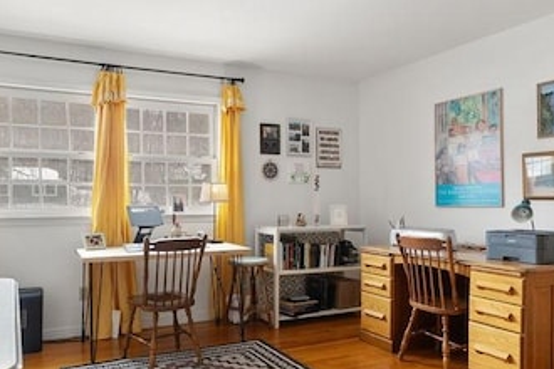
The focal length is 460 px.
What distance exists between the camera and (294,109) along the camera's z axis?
15.3ft

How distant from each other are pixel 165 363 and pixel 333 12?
2590mm

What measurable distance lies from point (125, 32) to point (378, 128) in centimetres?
259

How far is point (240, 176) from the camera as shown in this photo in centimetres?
427

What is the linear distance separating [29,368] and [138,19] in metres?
2.44

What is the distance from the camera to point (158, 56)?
397cm

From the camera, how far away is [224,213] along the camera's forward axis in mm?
4153

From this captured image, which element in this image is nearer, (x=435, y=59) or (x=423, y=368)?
(x=423, y=368)

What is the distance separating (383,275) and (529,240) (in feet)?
3.51

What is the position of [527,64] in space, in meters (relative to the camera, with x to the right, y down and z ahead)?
(1.75, -0.84, 3.47)

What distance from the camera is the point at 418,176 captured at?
429 centimetres

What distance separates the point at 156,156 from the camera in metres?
4.00

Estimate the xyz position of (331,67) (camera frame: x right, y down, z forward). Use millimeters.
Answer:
(496, -1096, 4516)

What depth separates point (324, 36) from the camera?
364cm

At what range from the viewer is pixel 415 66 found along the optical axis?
14.4ft

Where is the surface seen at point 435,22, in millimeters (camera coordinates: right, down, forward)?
(1101, -1134, 3440)

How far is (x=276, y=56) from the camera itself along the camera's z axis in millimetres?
4096

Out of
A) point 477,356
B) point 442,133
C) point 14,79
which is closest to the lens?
point 477,356

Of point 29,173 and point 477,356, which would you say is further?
point 29,173

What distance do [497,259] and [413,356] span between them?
923 mm

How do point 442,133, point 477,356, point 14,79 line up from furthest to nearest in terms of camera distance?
point 442,133 > point 14,79 > point 477,356

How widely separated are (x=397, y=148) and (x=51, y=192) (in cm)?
311

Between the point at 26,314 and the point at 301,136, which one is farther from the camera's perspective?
the point at 301,136
